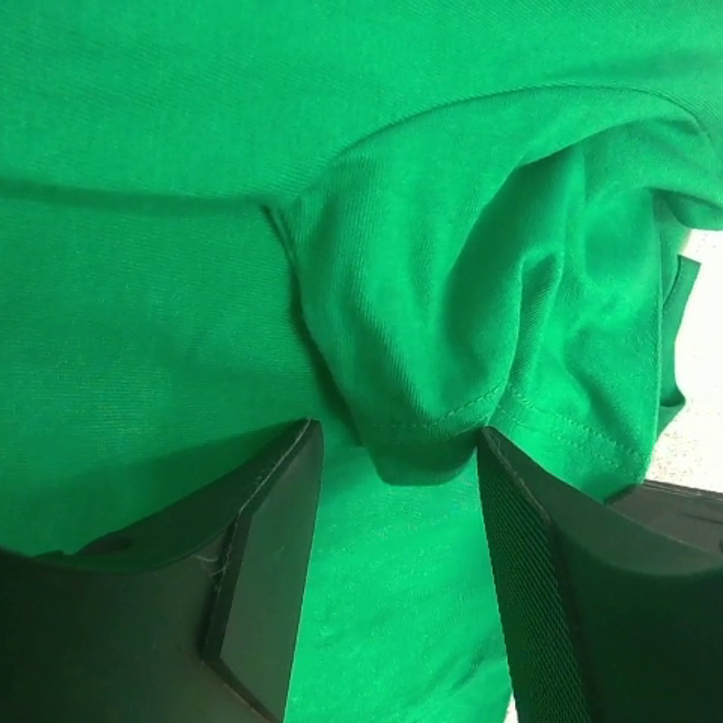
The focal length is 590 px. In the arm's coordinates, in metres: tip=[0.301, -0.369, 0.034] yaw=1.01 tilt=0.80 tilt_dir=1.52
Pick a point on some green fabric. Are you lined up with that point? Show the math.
Green fabric: at (399, 222)
Spot straight below the gripper: (393, 438)
Error right in the image ≈ 0.002 m
Error up in the image ≈ 0.055 m
Image right, in the arm's axes = (cos(yaw), sin(yaw)) = (cos(1.01), sin(1.01)) = (0.532, 0.847)
Image up, in the arm's axes = (-sin(yaw), cos(yaw)) = (-0.847, 0.532)
Move = error right × image right + error up × image up = 0.002 × (0.532, 0.847) + 0.055 × (-0.847, 0.532) = (-0.046, 0.031) m
New position = tip + move = (0.301, -0.369) + (-0.046, 0.031) = (0.255, -0.338) m
Length of the move = √((-0.046)² + 0.031²) = 0.055 m
Lined up (within 0.02 m)? 0.055 ≥ 0.02, so no
